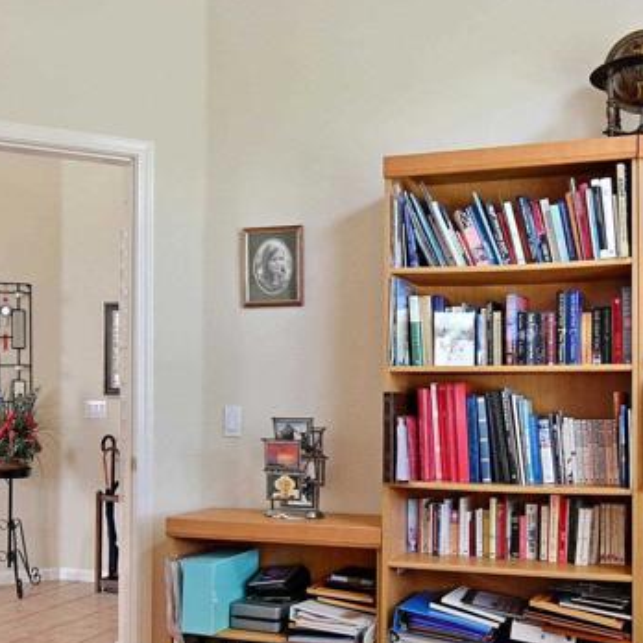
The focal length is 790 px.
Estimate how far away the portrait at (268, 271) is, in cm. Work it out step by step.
Endpoints: (271, 226), (271, 308)
Physical span ≈ 29.8 cm
Span in the image = 308 − 226 = 82 px
Depth = focal length × physical span / span in the image = 790 × 29.8 / 82 = 287.1 cm
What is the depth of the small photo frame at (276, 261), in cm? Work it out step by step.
Endpoints: (271, 226), (271, 308)
Physical span ≈ 29.8 cm
Span in the image = 308 − 226 = 82 px
Depth = focal length × physical span / span in the image = 790 × 29.8 / 82 = 287.1 cm
